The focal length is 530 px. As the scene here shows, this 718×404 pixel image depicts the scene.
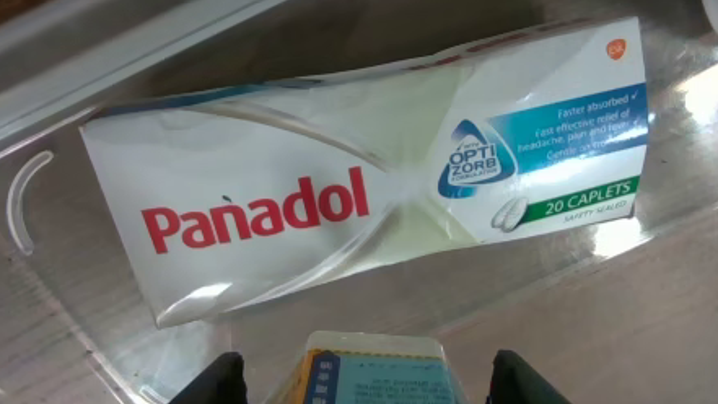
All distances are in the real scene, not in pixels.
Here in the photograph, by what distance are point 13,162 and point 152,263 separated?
0.057 m

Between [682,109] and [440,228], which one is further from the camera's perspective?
[682,109]

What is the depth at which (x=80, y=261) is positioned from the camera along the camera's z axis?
0.155 m

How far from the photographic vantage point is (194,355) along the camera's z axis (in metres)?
0.172

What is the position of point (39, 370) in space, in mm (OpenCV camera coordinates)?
(-100, 53, 168)

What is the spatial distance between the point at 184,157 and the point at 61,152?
5.5 centimetres

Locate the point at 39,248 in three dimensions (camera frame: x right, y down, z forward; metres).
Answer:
(-0.091, 0.013, 0.152)

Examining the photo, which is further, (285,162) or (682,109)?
(682,109)

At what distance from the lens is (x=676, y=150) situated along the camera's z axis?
6.39 inches

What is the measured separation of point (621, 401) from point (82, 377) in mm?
194

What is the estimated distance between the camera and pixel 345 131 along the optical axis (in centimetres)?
11.0

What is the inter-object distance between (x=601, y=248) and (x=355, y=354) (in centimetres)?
12.1

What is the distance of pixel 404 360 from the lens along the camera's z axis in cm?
8.3

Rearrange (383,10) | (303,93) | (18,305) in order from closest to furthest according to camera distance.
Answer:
(303,93)
(383,10)
(18,305)

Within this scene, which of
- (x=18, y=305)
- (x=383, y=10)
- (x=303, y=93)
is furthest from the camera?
(x=18, y=305)

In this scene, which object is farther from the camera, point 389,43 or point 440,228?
point 389,43

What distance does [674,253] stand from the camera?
0.583 ft

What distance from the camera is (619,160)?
121 mm

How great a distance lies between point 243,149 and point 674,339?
0.176 metres

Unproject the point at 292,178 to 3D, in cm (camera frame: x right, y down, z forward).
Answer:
(-1.4, -0.5, 11.2)

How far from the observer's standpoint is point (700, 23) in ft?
0.484

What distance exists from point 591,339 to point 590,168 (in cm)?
9.4

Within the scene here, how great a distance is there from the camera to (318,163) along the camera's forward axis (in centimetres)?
11.2
